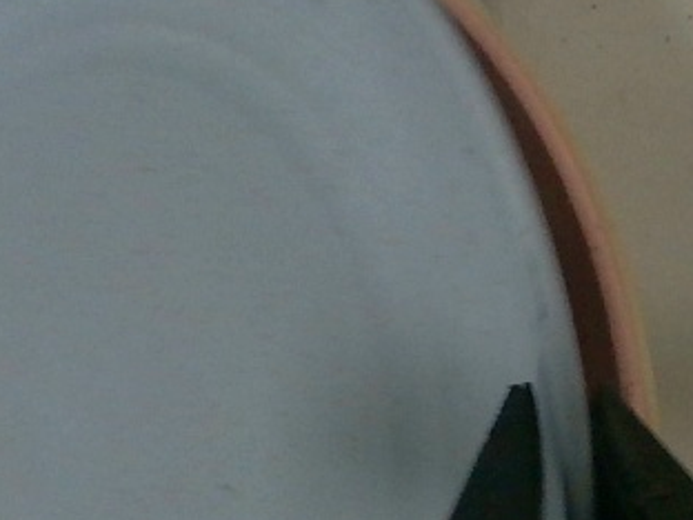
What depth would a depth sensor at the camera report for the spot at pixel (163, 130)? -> Roughly 15.8 cm from the viewpoint.
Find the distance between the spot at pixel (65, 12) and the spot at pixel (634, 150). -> My estimate is 11.0 cm.
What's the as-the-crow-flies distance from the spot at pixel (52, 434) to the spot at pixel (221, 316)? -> Straight line: 4.0 cm.
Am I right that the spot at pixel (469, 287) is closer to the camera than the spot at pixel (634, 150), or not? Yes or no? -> Yes.
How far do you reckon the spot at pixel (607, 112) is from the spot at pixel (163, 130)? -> Roughly 8.0 cm.
